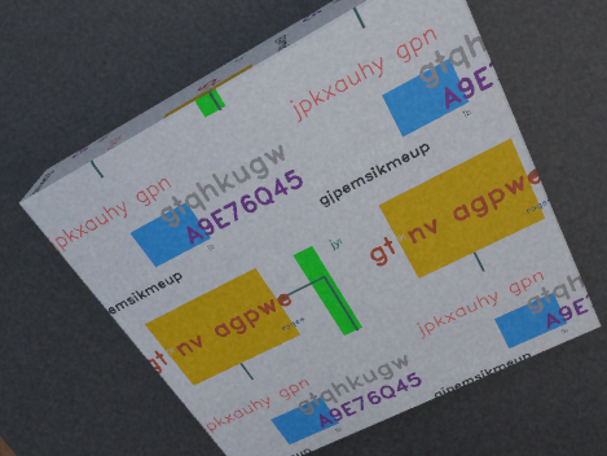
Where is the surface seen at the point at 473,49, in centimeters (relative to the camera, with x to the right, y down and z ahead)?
(4.6, -4.8, 19.0)

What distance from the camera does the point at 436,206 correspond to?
21.0cm

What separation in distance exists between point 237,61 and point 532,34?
92mm

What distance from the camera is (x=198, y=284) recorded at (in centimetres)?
21.9

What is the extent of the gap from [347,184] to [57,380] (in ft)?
0.486

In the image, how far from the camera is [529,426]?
289 millimetres

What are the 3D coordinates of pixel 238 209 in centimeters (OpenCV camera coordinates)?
(-2.0, -0.6, 20.8)

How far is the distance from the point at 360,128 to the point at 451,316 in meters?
0.072

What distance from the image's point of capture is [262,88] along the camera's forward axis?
0.193 meters

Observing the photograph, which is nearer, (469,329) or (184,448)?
(469,329)

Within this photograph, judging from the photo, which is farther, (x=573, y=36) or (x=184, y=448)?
(x=184, y=448)

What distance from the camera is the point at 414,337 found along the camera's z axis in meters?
0.231

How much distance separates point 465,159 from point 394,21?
0.046 metres

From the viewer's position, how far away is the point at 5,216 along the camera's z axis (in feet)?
0.784

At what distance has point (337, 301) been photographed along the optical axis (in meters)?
0.223

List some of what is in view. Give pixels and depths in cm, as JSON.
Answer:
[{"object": "box", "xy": [324, 224], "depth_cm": 21.1}]

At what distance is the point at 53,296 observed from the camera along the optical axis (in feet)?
0.831
